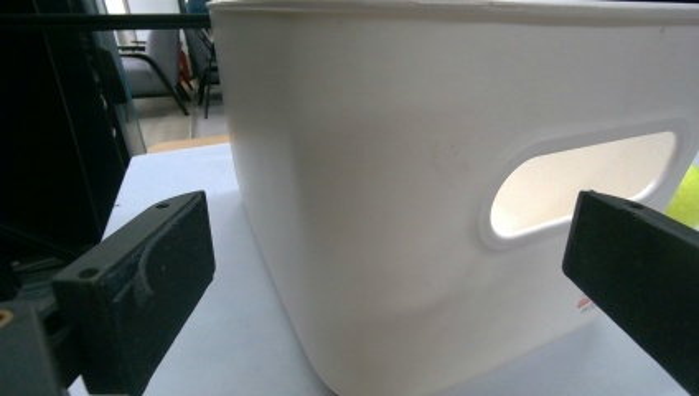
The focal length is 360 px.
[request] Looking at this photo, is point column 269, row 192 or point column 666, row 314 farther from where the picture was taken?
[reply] Probably point column 269, row 192.
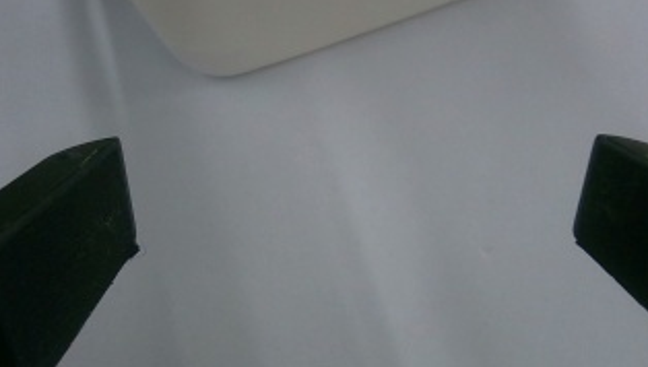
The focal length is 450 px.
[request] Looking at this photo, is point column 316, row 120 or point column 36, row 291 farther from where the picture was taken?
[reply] Probably point column 316, row 120.
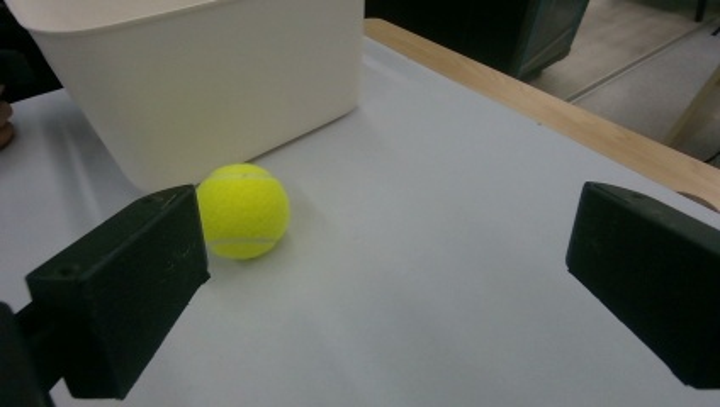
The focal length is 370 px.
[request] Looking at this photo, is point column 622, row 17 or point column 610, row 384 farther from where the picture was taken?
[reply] Probably point column 622, row 17.
